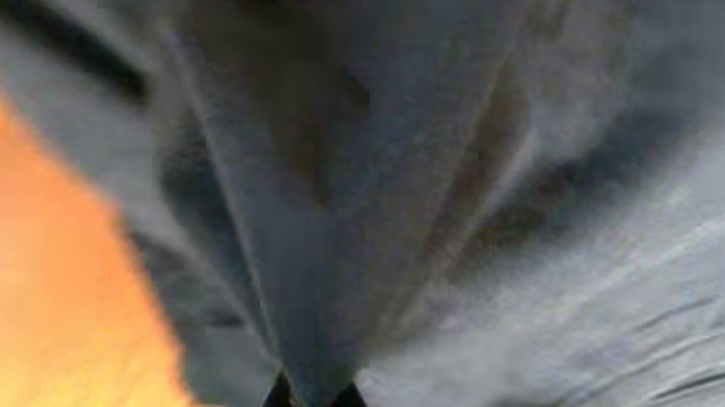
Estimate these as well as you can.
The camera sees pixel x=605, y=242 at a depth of 163 millimetres.
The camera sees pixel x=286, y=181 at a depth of 165 millimetres.
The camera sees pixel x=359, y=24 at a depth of 152 millimetres.
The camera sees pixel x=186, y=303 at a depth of 203 millimetres.
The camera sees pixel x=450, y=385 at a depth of 196 millimetres.
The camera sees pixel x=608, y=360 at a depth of 182 millimetres.
